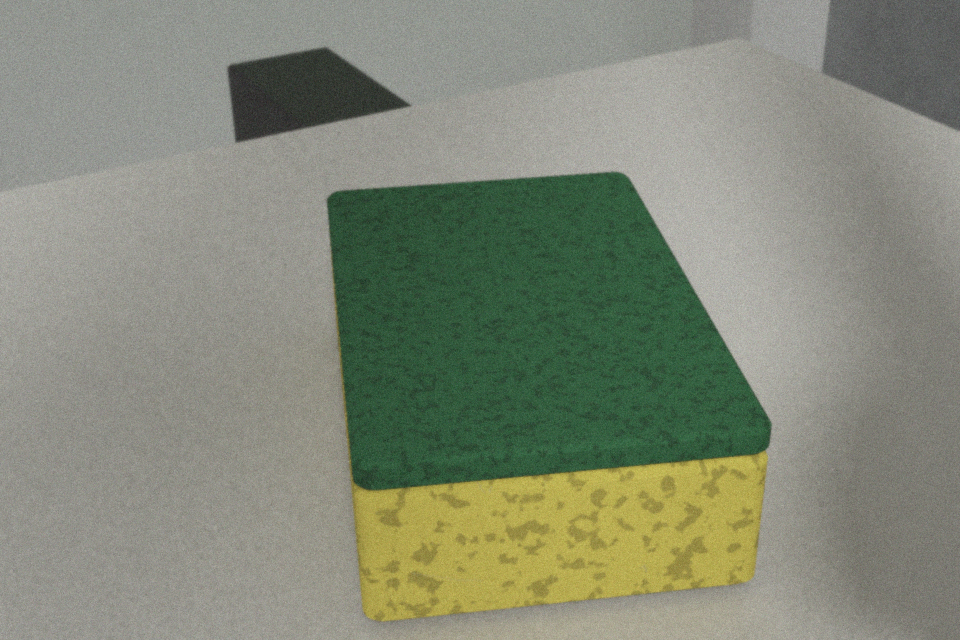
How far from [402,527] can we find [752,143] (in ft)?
0.817

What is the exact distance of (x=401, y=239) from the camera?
29.9 cm

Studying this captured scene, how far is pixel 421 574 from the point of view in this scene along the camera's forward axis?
238 millimetres

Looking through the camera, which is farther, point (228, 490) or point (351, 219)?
point (351, 219)

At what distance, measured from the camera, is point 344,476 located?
0.932 ft

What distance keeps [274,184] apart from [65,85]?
237.1cm

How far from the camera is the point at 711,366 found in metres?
0.251

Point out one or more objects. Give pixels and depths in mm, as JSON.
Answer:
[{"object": "sponge", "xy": [535, 400], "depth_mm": 242}]

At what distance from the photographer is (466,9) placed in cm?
302.4

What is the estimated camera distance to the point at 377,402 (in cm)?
24.2

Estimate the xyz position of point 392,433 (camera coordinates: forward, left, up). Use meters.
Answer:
(0.233, 0.015, -0.020)

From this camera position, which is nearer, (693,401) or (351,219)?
(693,401)

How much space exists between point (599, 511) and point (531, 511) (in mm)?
12

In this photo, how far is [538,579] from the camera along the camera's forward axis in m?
0.243

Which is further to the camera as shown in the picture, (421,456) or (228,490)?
(228,490)

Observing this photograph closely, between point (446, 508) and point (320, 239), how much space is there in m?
0.165

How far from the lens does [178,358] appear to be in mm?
327

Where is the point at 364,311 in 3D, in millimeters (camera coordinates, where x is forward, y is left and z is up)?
(271, 23, 2)
